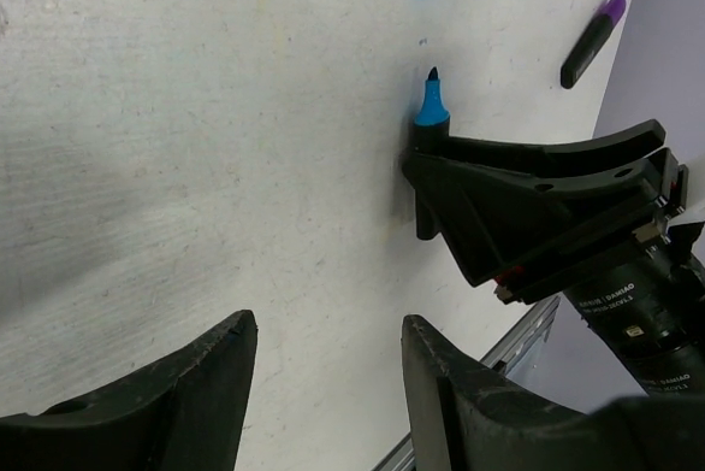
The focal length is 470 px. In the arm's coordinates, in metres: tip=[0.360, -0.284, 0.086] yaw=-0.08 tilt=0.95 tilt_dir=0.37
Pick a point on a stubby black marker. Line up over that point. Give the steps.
Stubby black marker: pixel (602, 24)
Spot straight below the gripper: (194, 257)
Offset right in the picture: about 0.437 m
Offset up in the picture: about 0.068 m
Picture right, in the arm's axes = (cos(yaw), sin(yaw)) = (cos(-0.08), sin(-0.08)) = (0.997, -0.080)
Picture up, in the arm's axes = (-sin(yaw), cos(yaw)) = (0.080, 0.997)
Move = offset right * picture right + offset up * picture up = 0.437 * (0.997, -0.080) + 0.068 * (0.080, 0.997) = (0.441, 0.033) m
Goal = tip + move = (0.360, -0.284) + (0.441, 0.033) = (0.801, -0.251) m
Distance to move = sqrt(0.441^2 + 0.033^2) = 0.442 m
Lined up before the move (within 0.02 m)? 0.442 >= 0.02, so no
